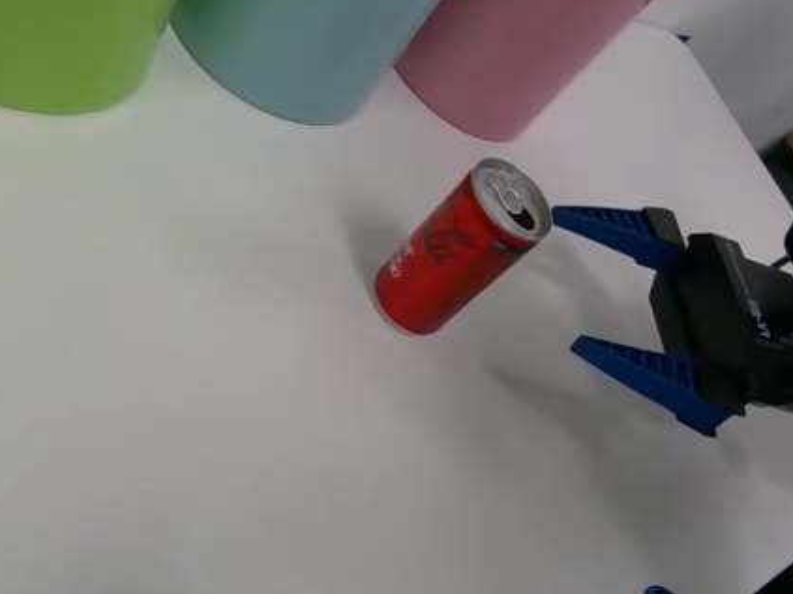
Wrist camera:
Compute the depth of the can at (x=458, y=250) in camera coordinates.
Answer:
38.7 centimetres from the camera.
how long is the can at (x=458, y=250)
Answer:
Maybe 11.2 centimetres.
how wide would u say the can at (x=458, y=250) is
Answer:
About 5.0 centimetres, judging by the image.
